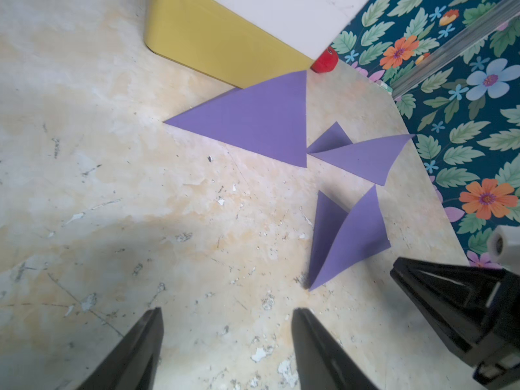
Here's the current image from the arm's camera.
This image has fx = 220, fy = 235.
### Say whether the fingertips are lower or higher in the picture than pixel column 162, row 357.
Higher

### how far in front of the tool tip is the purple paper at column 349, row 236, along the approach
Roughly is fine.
150 mm

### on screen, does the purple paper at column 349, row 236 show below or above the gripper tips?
Above

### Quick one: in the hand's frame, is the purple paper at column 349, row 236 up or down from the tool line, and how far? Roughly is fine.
70 mm down

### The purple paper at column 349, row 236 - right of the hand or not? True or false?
True

